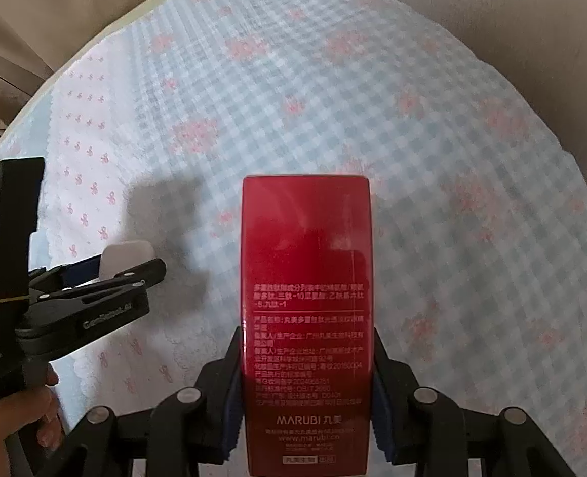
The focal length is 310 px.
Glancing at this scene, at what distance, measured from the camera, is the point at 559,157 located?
0.17 m

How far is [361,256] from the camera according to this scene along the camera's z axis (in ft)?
0.28

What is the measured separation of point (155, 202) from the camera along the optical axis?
0.25m

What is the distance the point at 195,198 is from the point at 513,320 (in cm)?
24.6

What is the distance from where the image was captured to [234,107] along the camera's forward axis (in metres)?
0.25

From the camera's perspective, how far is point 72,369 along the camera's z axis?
0.766ft

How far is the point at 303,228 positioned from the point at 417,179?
0.14m

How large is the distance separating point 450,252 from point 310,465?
15.1 centimetres

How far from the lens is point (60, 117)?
34.6cm

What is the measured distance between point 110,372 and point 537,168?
15.22 inches

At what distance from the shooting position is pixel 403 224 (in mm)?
190

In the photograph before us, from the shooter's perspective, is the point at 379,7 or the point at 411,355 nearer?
the point at 411,355

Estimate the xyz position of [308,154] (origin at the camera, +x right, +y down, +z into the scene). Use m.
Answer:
(0.011, -0.061, 0.222)

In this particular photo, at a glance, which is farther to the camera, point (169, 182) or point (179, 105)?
point (179, 105)

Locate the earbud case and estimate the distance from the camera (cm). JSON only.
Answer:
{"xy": [128, 252], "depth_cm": 21.2}

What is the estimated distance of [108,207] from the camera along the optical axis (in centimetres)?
26.5

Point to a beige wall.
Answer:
[556,13]

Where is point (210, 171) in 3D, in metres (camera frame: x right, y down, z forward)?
(-0.067, -0.055, 0.242)

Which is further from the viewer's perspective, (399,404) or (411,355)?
(411,355)
